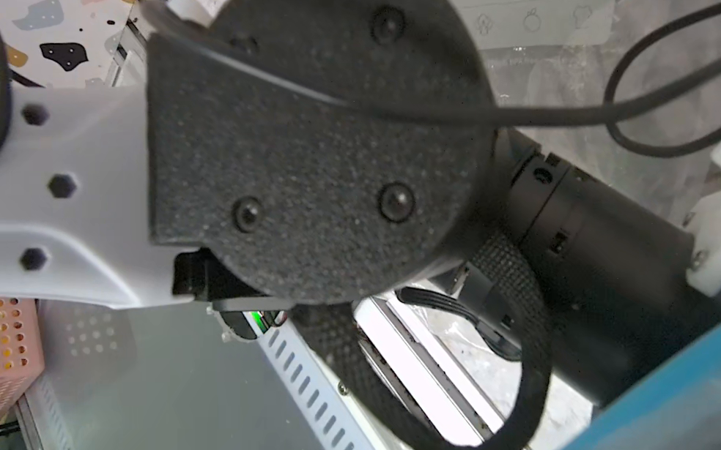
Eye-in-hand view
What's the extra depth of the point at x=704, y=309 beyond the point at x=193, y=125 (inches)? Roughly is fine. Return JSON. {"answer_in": 1}
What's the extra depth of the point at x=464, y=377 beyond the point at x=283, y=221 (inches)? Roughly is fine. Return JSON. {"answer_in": 8}
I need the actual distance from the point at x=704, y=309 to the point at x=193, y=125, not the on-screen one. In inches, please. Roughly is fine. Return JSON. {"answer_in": 5}
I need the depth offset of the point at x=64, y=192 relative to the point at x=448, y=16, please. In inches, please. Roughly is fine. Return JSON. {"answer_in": 2}
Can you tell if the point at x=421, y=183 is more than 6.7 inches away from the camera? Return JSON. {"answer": false}
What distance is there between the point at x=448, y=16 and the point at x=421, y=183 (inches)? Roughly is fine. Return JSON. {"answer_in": 1}
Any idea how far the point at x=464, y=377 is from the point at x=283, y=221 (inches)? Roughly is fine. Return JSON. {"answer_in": 9}
